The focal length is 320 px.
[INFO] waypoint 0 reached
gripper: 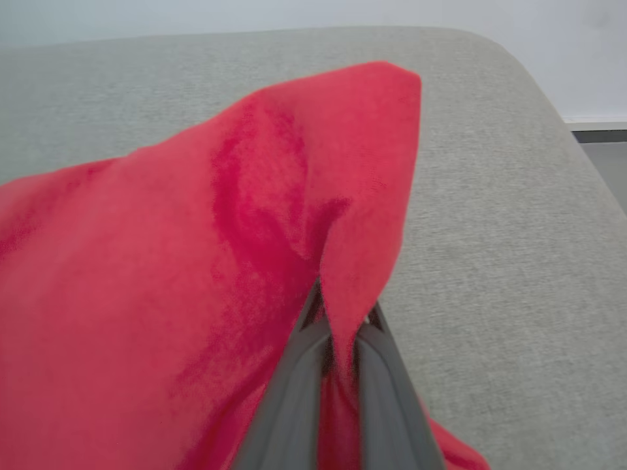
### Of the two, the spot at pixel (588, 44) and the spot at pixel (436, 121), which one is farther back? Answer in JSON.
{"answer": "spot at pixel (588, 44)"}

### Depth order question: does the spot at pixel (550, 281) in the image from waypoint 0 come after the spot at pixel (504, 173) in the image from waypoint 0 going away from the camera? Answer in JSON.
{"answer": false}

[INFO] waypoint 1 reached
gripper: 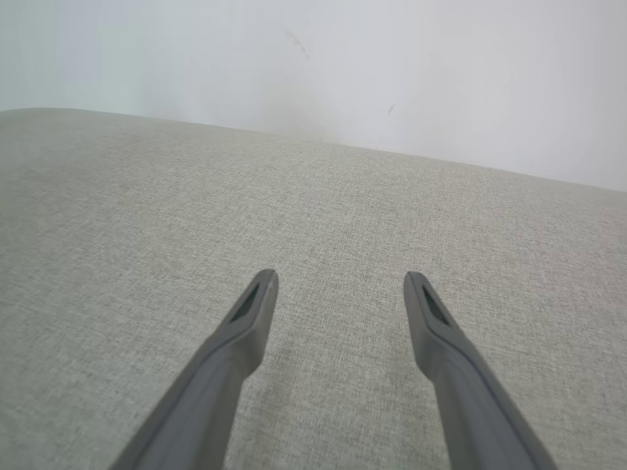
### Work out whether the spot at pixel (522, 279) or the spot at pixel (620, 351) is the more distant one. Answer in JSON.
{"answer": "spot at pixel (522, 279)"}

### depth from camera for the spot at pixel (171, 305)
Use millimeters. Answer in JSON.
{"answer_mm": 161}

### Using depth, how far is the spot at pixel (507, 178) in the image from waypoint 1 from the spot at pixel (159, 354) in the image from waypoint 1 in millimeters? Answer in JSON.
{"answer_mm": 305}

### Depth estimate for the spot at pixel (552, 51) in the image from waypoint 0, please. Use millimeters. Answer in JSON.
{"answer_mm": 484}

